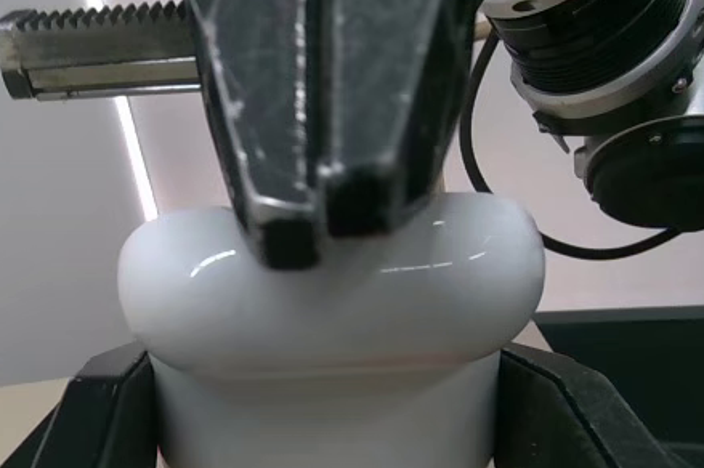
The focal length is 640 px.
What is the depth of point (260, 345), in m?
0.072
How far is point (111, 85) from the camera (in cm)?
10.5
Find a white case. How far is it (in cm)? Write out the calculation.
Position in the image: (332, 367)
Endpoints: (155, 371), (499, 350)
Size in the image = sqrt((499 - 155)**2 + (371 - 350)**2) = 345 px
True size ~ 4.4 cm
Distance from the camera = focal length * true size / size in the image = 640 * 4.4 / 345 = 8.2 cm
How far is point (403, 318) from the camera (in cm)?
7.0
